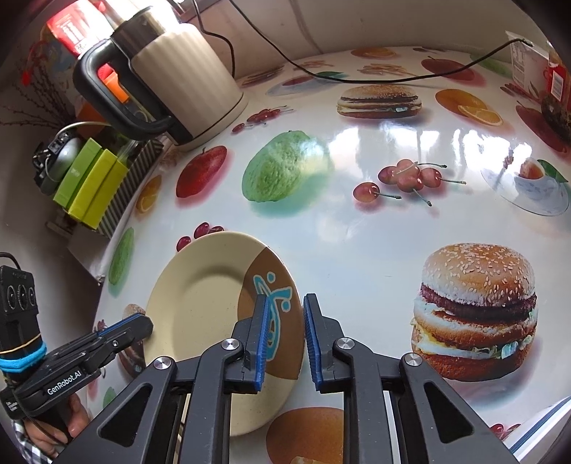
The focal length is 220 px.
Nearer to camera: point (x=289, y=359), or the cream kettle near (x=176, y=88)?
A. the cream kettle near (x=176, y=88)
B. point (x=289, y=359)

B.

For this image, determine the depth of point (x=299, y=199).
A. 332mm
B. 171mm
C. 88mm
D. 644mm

B.

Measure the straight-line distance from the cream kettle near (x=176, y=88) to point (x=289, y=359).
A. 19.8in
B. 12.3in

B.

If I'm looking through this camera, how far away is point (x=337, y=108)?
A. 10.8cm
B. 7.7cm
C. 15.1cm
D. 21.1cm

D.

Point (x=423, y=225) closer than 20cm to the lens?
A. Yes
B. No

A.

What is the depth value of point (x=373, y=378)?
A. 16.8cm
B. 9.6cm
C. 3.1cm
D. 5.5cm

D.

